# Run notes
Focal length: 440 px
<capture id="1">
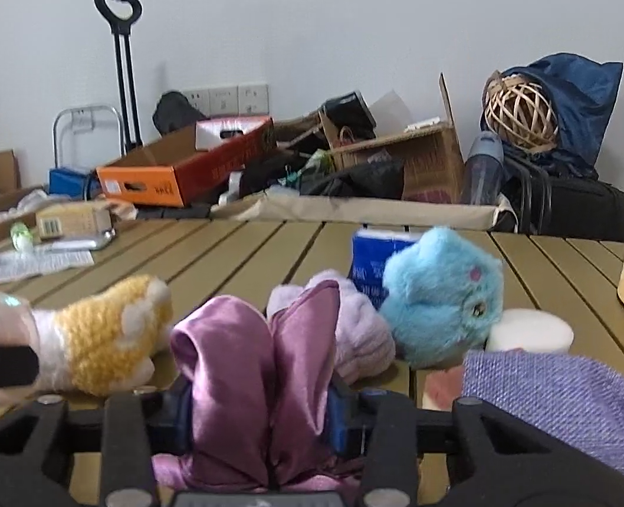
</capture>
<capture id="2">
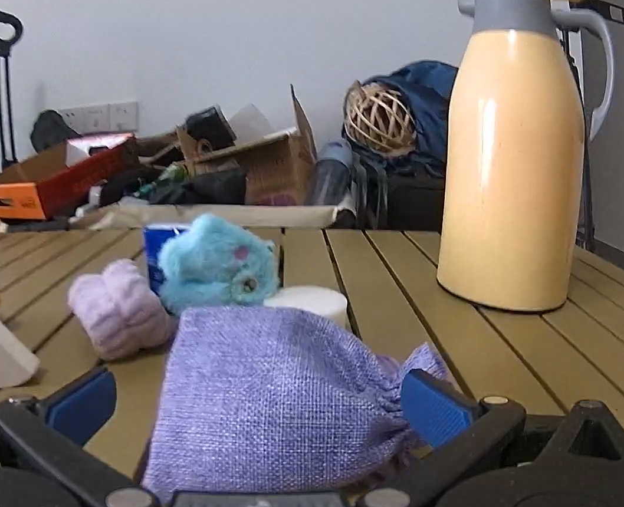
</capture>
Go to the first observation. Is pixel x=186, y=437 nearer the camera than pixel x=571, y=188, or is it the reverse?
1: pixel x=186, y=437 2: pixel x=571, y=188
1
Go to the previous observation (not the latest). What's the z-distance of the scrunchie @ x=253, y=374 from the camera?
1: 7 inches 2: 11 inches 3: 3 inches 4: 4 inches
4
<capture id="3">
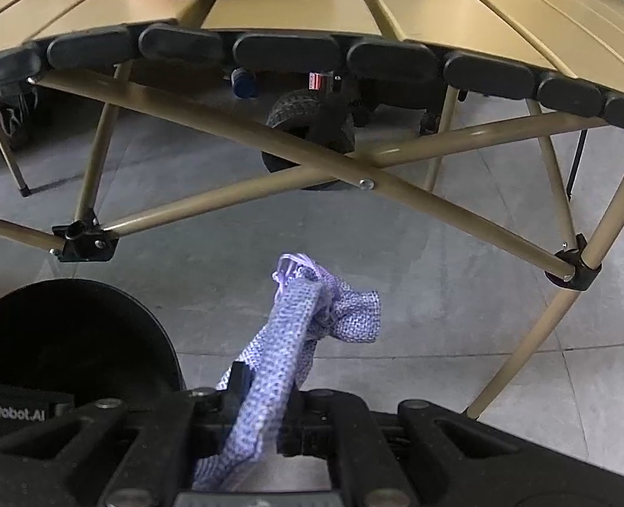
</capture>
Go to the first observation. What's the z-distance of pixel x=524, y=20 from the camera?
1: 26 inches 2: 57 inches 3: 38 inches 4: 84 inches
3
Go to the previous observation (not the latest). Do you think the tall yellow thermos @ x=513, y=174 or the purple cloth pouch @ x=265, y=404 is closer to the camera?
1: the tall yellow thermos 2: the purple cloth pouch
2
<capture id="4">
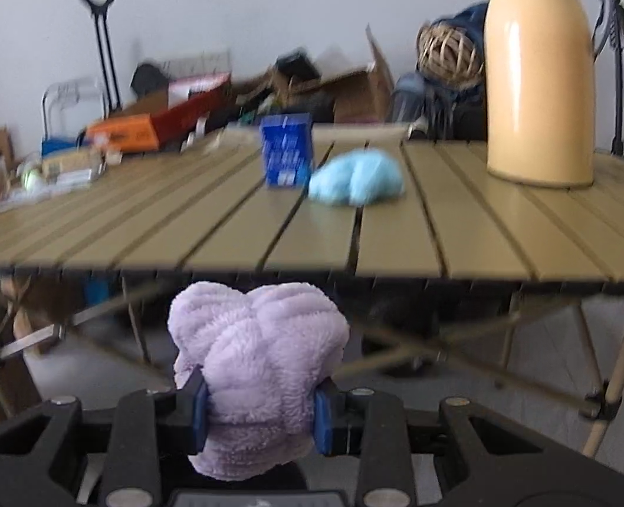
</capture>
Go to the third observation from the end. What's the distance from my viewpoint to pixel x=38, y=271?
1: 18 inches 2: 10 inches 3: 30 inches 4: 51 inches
1
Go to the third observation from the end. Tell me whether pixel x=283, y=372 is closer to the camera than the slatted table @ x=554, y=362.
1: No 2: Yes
2
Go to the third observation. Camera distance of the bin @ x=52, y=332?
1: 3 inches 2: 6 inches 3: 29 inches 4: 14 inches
4
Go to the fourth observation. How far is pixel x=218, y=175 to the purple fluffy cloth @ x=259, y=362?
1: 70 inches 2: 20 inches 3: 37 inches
2
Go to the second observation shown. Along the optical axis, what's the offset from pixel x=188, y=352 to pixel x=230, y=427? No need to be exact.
-1 inch
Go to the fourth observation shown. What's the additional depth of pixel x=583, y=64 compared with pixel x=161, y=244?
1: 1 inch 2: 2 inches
2
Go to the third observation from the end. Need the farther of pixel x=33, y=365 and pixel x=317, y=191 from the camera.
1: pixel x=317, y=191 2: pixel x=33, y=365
1
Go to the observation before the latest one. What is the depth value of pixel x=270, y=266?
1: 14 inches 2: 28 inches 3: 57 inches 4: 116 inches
2
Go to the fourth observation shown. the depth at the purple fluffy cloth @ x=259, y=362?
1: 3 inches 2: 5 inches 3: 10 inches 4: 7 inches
2
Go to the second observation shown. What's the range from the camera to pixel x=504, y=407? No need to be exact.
3 inches
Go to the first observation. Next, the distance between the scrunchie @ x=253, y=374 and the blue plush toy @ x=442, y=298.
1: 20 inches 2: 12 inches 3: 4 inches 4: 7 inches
4
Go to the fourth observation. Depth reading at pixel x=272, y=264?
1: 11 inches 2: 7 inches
1
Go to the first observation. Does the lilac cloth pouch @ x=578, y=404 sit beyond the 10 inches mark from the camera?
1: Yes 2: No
2
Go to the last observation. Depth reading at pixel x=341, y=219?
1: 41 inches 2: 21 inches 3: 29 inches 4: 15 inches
4
